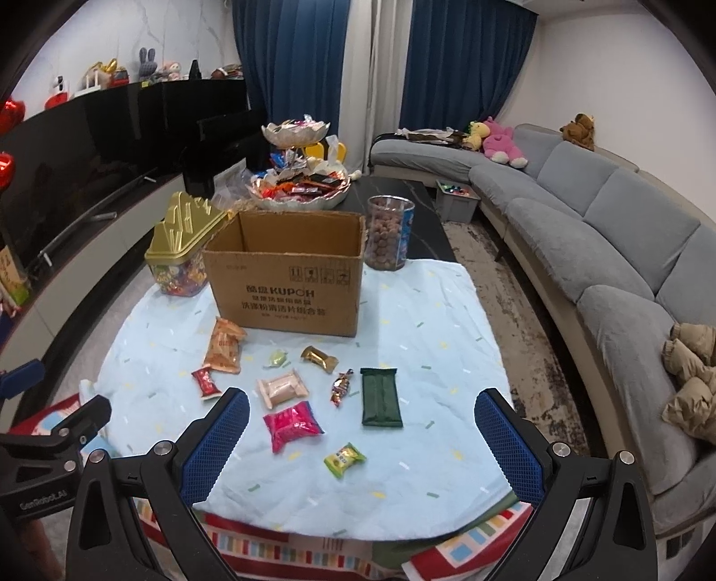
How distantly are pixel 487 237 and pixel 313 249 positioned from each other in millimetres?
1525

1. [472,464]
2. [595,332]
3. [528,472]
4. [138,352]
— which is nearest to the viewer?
[528,472]

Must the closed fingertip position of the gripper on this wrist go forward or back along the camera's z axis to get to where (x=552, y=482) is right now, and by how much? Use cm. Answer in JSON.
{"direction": "back", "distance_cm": 7.8}

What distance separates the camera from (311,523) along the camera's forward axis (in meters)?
0.23

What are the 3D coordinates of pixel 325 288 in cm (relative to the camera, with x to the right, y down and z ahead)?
(-5.0, -2.5, 37.4)

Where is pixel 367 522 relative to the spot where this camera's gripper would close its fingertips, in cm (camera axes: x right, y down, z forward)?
(0.4, 20.2, 10.9)

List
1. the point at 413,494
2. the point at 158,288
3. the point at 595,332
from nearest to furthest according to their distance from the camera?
1. the point at 413,494
2. the point at 158,288
3. the point at 595,332

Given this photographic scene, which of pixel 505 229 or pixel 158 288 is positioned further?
pixel 505 229

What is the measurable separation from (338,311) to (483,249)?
141.0 centimetres

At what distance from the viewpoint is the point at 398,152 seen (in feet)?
5.86

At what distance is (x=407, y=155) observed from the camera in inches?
69.97

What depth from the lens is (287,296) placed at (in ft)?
1.27

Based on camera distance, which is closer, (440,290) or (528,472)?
(528,472)

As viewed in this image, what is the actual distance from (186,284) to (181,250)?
77 mm

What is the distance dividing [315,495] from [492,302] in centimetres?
114.4

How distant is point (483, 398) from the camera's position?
10.2 cm

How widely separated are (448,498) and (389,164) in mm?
2055

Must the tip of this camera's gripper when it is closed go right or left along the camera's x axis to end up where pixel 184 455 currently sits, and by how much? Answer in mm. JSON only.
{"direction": "left", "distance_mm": 54}

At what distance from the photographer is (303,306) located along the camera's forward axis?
0.40 m

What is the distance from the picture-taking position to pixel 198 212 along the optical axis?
0.48m

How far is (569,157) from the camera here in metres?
1.33

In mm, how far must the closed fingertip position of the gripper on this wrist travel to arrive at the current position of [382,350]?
303

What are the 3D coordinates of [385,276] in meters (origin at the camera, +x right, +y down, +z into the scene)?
(0.048, -0.064, 0.572)

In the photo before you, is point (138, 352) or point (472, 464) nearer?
point (472, 464)

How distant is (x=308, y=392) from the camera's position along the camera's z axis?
365 mm

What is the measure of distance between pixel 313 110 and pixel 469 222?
1811 mm

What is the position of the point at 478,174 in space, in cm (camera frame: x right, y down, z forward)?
(78.5, -89.6, 159.1)
